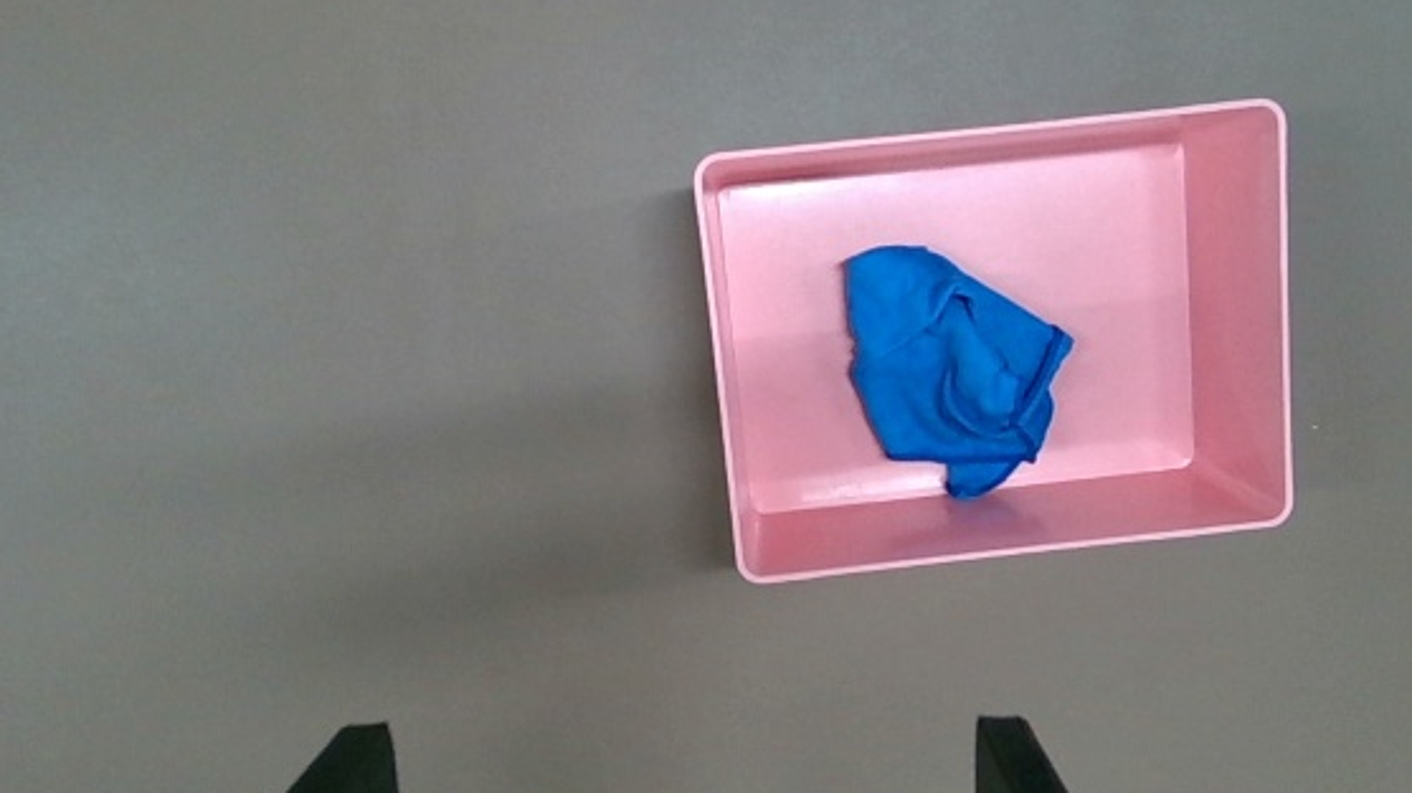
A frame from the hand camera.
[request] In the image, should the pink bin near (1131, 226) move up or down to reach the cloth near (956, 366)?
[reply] down
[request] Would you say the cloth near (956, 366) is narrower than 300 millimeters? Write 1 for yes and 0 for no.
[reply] 1
